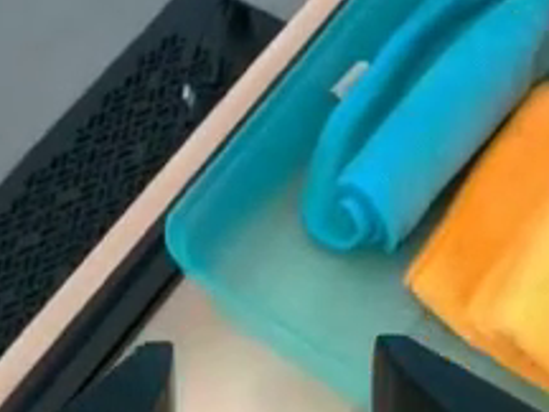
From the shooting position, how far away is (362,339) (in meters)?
0.343

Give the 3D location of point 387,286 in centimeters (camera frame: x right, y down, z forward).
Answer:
(4.7, 3.4, 35.4)

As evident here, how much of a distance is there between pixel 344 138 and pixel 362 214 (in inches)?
1.40

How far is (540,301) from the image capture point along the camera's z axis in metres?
0.290

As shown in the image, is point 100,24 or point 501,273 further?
point 100,24

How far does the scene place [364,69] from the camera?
369mm

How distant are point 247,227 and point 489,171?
106 millimetres

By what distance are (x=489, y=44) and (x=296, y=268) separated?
12.6cm

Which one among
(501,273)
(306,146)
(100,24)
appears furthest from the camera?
(100,24)

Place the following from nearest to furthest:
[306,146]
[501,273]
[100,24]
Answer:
[501,273] → [306,146] → [100,24]

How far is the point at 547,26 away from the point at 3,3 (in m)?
1.539

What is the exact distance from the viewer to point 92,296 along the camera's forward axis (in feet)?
1.139

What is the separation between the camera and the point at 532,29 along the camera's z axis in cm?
36.7

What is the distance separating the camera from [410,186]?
33.6 centimetres

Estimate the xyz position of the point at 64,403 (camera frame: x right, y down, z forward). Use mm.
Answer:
(-88, 83, 335)

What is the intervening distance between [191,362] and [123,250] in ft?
0.187

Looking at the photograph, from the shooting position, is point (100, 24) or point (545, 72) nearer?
point (545, 72)

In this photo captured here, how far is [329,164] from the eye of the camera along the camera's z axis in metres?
0.353

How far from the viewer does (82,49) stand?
160.4 centimetres

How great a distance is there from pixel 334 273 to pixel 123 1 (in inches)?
55.68

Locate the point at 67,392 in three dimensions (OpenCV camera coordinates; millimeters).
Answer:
(-87, 79, 337)

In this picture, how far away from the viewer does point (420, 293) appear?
13.45 inches
